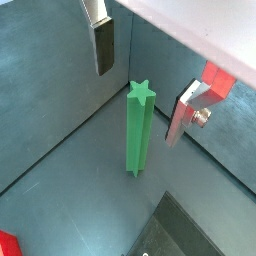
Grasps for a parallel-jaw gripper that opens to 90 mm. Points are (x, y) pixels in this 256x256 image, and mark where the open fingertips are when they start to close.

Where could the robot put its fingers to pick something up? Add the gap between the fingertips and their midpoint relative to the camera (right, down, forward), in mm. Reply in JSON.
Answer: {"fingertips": [[119, 110], [160, 116]], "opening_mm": 57, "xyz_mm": [20, -16, 213]}

